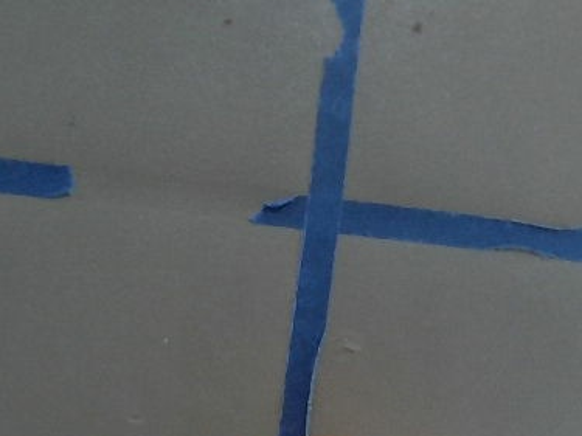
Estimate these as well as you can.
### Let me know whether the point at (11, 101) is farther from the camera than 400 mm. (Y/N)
N.

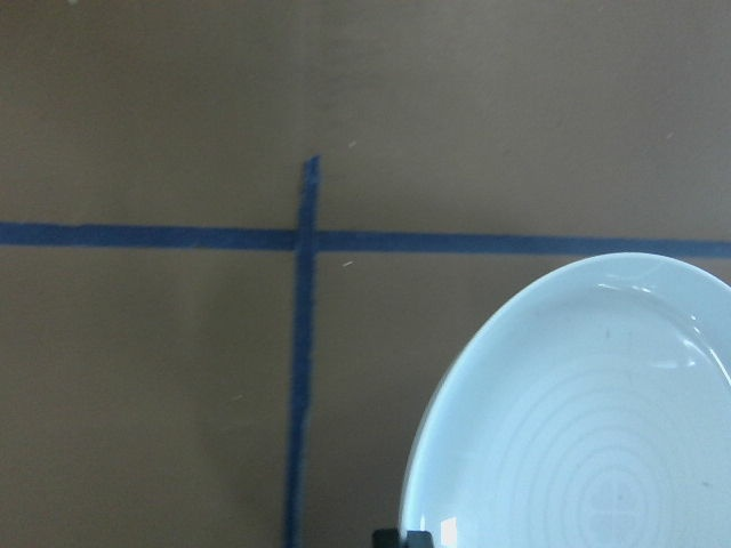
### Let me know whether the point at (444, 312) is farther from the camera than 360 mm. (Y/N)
N.

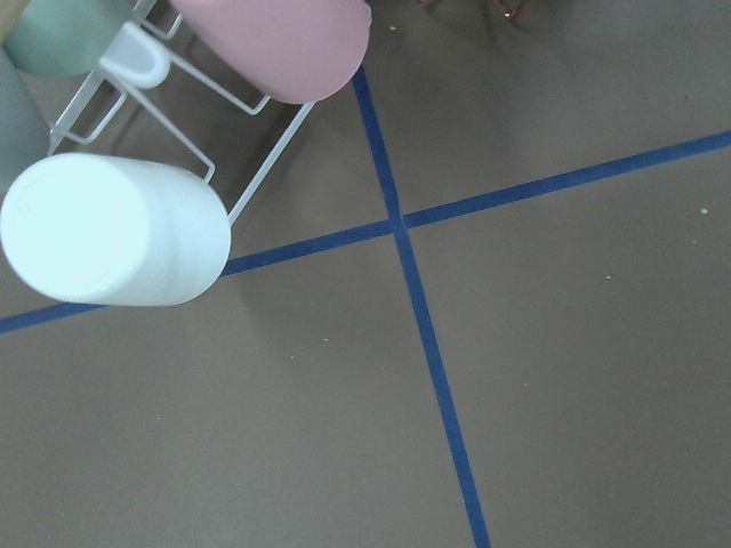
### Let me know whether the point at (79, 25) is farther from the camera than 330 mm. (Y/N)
N.

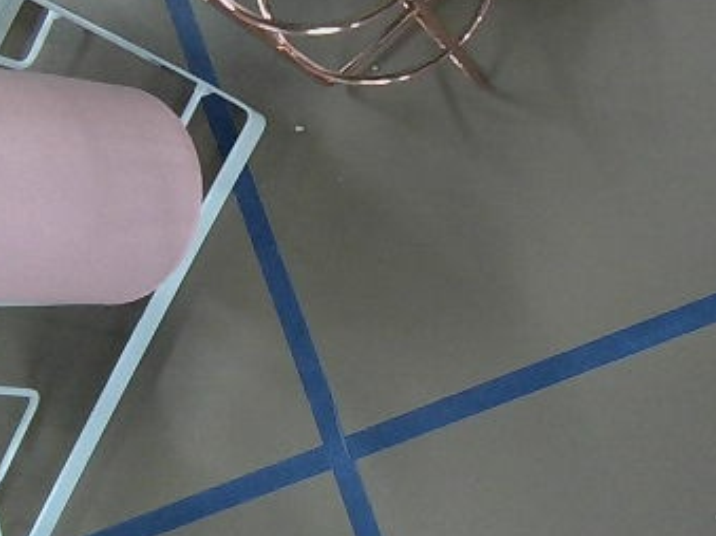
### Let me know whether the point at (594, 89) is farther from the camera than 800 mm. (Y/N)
N.

